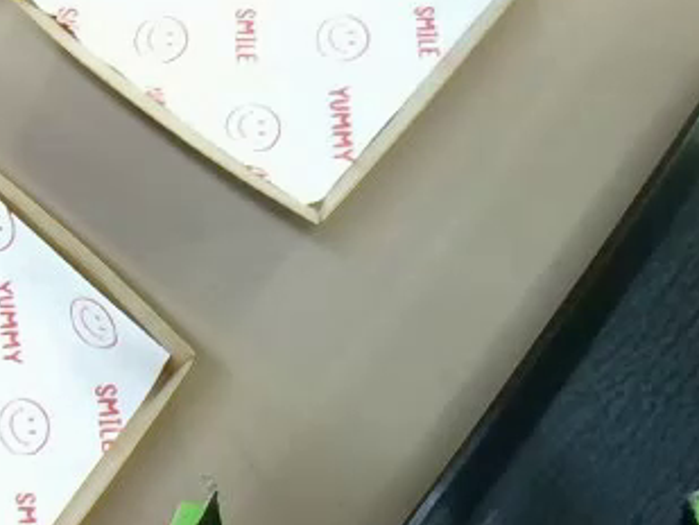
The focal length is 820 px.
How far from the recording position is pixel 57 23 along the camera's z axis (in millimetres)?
257

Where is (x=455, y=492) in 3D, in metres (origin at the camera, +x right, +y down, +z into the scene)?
(0.029, 0.065, 0.223)

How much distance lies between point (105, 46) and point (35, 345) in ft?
0.334

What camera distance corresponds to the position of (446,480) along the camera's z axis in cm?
21.6

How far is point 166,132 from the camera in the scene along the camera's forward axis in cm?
26.6

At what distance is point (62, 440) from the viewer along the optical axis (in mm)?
245

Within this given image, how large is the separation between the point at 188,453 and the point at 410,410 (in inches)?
2.75

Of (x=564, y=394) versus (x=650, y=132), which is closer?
(x=564, y=394)

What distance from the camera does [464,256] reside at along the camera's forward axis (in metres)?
0.259

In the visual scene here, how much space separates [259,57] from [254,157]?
0.035m

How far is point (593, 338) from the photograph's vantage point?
0.249 m

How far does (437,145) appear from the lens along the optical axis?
0.874 feet

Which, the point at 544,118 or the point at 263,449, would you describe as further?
the point at 544,118

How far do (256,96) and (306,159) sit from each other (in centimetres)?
2.7

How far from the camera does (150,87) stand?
26.5 centimetres

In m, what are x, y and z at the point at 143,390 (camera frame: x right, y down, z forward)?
(-0.064, 0.039, 0.249)

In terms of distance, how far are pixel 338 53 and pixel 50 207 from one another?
0.108 metres

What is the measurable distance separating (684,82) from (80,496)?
0.249 meters

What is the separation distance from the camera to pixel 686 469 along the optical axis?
241 millimetres

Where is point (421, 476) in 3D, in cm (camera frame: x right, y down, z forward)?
(2.2, 6.5, 24.6)

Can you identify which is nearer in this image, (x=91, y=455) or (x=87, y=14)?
(x=91, y=455)
